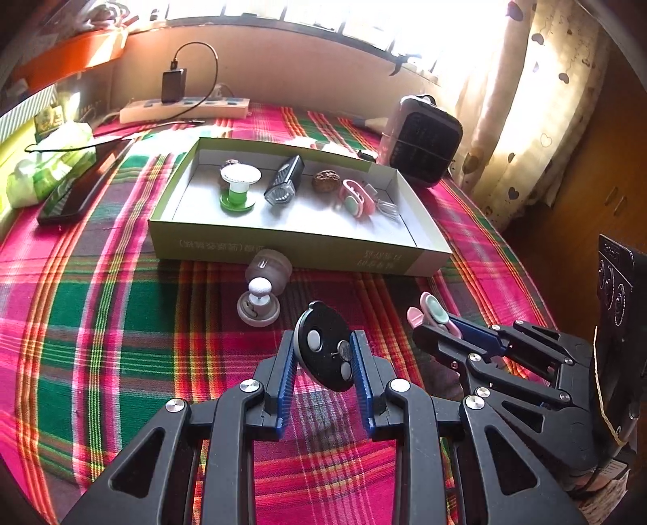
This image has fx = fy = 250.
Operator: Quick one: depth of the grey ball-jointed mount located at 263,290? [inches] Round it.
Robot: About 5 inches from the camera.
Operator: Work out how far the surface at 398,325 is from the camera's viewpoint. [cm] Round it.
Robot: Looks like 18 centimeters.
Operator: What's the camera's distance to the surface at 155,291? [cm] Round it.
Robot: That's 14 centimeters.
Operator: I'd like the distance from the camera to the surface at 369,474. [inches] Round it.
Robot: Roughly 4 inches from the viewpoint.
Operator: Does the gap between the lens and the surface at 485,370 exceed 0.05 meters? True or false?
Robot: True.
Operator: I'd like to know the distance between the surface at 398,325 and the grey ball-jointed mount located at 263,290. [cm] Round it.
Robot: I'd say 11 centimeters.
